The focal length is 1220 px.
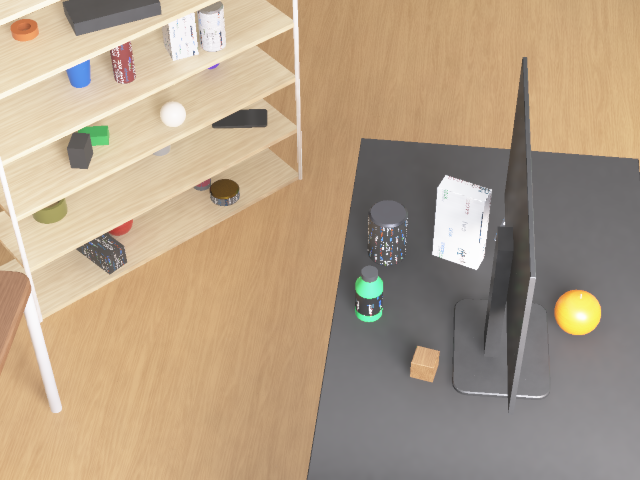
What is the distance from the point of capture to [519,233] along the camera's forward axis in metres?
1.90

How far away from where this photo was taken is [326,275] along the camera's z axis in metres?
3.29

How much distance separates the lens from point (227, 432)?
115.31 inches

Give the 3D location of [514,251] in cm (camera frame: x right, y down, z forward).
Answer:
(31.4, 1.9, 197.0)

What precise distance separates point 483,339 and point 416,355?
143 millimetres

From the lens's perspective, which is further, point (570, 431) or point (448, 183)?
point (448, 183)

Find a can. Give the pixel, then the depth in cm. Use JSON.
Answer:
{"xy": [387, 232], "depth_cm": 226.9}

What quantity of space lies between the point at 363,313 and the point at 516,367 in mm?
457

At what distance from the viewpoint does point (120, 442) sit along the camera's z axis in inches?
114.64

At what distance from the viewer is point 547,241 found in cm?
237.9

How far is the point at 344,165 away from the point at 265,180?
24.3 centimetres

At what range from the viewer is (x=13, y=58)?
278.1 centimetres

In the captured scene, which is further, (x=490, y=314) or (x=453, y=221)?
(x=453, y=221)

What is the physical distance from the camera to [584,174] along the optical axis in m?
2.51

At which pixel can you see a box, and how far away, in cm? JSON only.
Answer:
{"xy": [461, 221], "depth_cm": 226.0}

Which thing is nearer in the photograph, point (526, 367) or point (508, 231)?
point (508, 231)

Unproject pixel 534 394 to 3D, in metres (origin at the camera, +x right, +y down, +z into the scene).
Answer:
(0.370, 0.266, 2.104)

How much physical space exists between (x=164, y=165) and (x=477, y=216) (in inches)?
51.59

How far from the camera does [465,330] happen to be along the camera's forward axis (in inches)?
86.93
